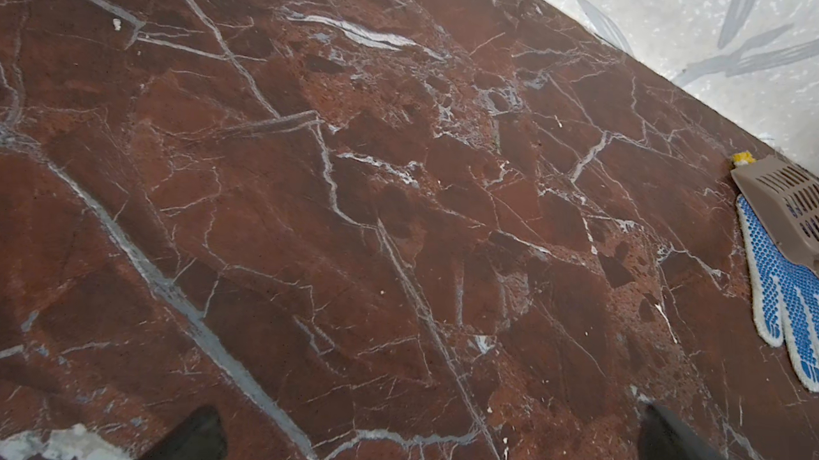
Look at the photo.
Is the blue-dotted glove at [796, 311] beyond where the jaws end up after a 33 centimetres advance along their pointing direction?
no
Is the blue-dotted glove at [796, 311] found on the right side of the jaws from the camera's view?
yes
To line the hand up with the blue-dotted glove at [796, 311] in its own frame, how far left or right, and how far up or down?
31.7 centimetres right, then 16.8 centimetres down
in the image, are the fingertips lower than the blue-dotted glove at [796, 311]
yes
